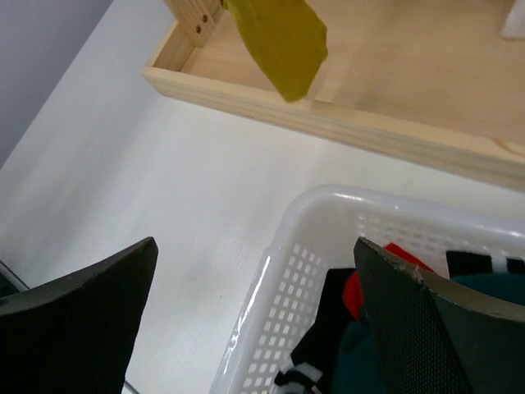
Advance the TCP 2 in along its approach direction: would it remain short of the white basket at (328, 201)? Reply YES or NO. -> YES
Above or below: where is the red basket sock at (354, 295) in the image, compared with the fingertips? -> below
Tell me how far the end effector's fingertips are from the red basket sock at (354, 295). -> 6.2 in
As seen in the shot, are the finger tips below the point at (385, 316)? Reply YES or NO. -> NO
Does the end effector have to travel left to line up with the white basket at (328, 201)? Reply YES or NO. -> NO
